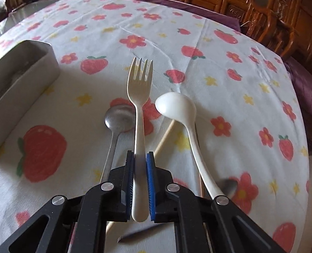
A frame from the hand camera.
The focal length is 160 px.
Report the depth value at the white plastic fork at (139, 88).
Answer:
16.4 centimeters
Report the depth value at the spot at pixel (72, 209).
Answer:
6.6 centimeters
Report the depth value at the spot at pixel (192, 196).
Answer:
7.5 centimeters
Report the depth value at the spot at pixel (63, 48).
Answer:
26.4 centimeters
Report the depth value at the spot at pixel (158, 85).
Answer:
23.7 centimeters
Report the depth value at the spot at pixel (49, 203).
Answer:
5.9 centimeters
